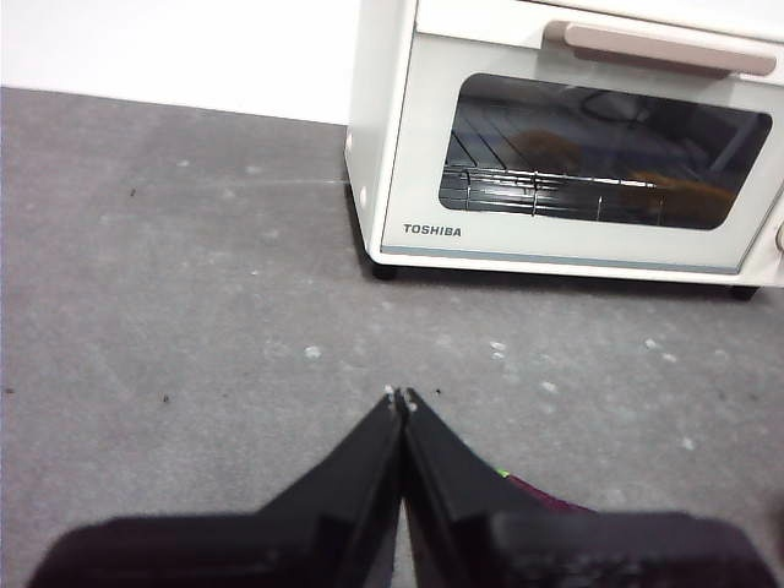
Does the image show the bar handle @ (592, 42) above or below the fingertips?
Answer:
Above
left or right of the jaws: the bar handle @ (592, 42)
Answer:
Right
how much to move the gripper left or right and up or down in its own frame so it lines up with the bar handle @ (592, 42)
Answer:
10.3 centimeters to the right, 9.3 centimeters up
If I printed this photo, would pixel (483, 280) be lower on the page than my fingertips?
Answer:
No
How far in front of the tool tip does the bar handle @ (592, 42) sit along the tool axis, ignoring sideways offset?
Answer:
Approx. 22.8 centimeters
